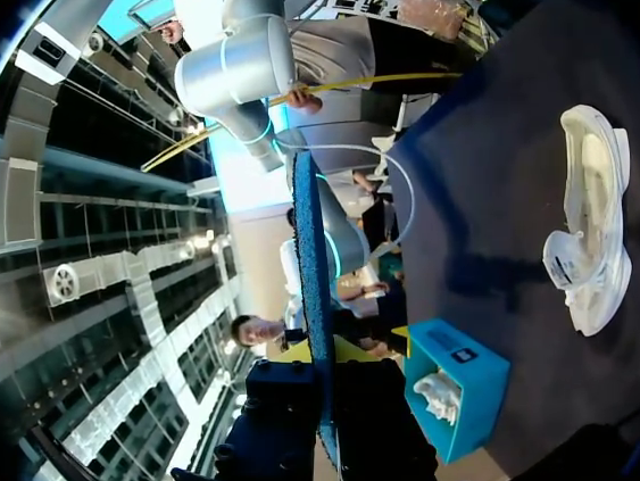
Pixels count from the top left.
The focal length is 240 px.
In the actual world, pixel (492, 338) is how far from pixel (343, 164)? [meters] Format: JSON

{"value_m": 1.87}

How much distance separates the camera from pixel (492, 338)? [meters] Format: JSON

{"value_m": 0.43}

depth from camera for pixel (343, 164)
[meters] Format: JSON

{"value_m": 2.05}

Find the depth of pixel (254, 199). [meters] Format: JSON

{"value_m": 1.94}

Not the pixel distance, the real one: how far is pixel (529, 246) from pixel (254, 199)? [meters] Format: JSON

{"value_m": 1.90}

Work out how far pixel (287, 233) is from the camera's viewpoint. [meters] Format: JSON

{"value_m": 2.35}

